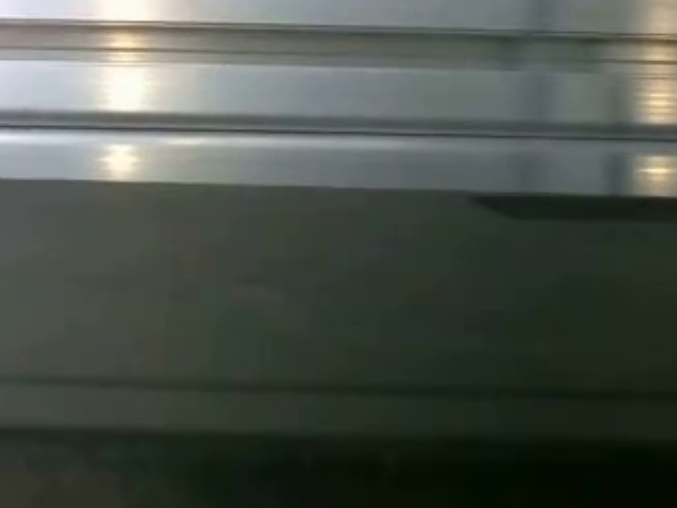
The actual distance between the spot at pixel column 272, row 51 and the spot at pixel column 519, row 147 is close to 2.7 inches.
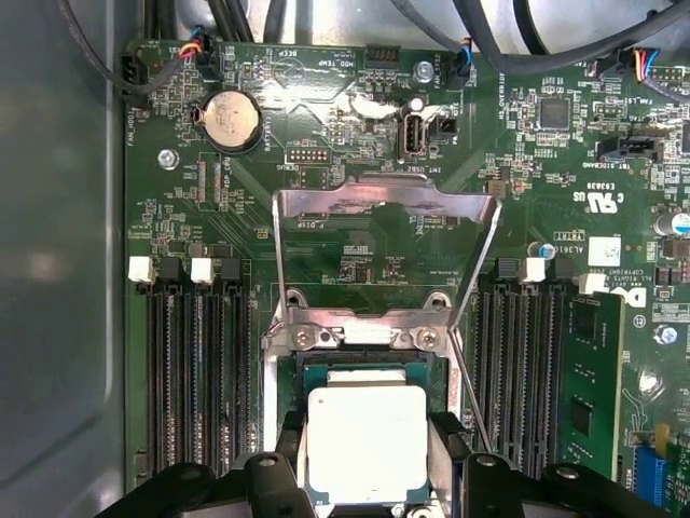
The actual distance between the spot at pixel column 181, row 380 and the spot at pixel column 298, row 328 is close to 1.9 inches.
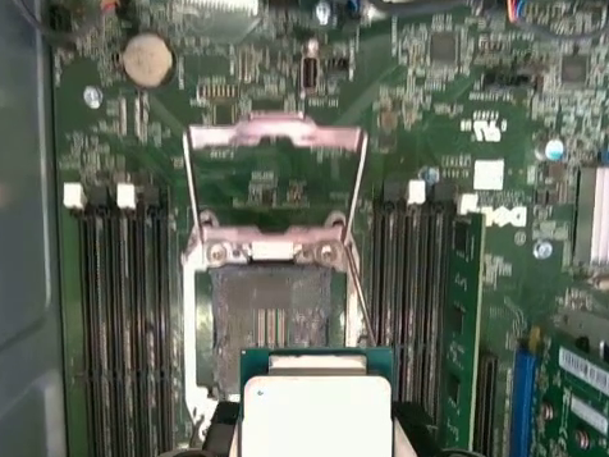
The actual distance between the spot at pixel column 536, row 192 and the spot at pixel column 596, row 237 is close to 1.2 inches.
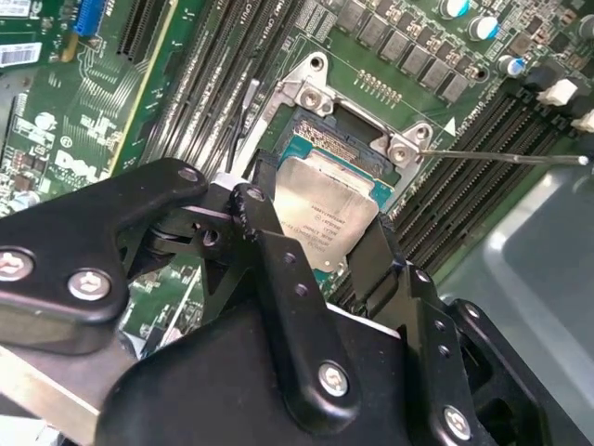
The actual distance between the spot at pixel column 519, row 235 and the spot at pixel column 160, row 177 is close to 6.6 inches.
